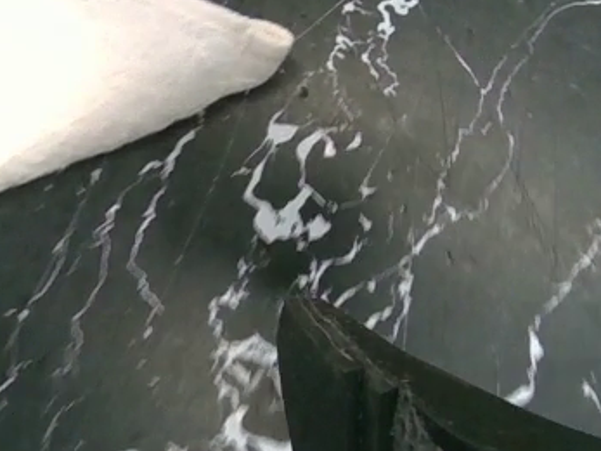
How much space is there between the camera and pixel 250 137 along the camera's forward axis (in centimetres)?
25.6

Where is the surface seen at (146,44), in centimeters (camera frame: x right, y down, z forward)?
(-4.7, -5.5, 22.5)

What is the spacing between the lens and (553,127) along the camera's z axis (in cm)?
25.3

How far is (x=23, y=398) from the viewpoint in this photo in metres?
0.267

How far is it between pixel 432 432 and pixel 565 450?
0.49 inches

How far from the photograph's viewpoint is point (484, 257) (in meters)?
0.257

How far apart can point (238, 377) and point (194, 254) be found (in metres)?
0.045

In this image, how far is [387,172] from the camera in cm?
25.6

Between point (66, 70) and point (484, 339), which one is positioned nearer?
point (66, 70)

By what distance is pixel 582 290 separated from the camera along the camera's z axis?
0.841ft

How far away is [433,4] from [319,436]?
0.168 meters

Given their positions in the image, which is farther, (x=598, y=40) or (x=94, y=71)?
(x=598, y=40)

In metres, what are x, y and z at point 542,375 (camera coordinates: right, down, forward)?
(0.074, 0.048, 0.259)

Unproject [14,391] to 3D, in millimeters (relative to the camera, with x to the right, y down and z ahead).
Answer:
(-107, 62, 267)

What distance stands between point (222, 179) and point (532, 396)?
0.121 m

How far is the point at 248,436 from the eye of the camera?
0.265 metres

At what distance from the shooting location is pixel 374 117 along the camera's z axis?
10.01 inches

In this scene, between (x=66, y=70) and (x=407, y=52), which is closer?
(x=66, y=70)

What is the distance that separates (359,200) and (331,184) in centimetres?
1.0

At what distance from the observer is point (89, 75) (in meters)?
0.229

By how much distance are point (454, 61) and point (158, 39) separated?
9.4cm
